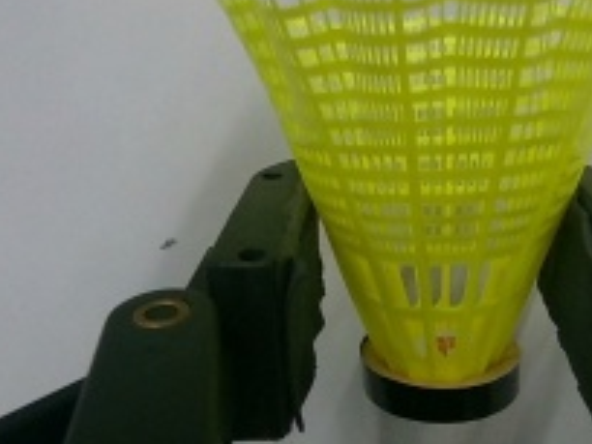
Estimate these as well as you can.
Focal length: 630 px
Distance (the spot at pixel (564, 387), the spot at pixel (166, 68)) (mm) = 114
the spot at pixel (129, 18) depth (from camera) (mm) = 163
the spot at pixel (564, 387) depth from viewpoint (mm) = 115
